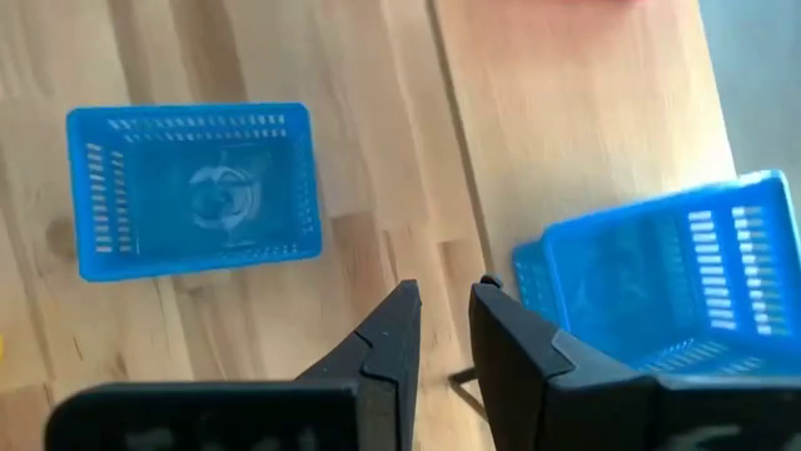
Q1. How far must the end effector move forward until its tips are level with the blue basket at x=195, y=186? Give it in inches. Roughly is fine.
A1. 9 in

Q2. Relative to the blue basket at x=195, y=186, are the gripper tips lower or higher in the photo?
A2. lower

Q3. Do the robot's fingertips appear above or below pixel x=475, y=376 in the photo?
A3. above

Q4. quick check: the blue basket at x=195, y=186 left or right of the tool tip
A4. left

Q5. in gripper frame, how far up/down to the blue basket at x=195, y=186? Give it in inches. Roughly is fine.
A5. down by 1 in

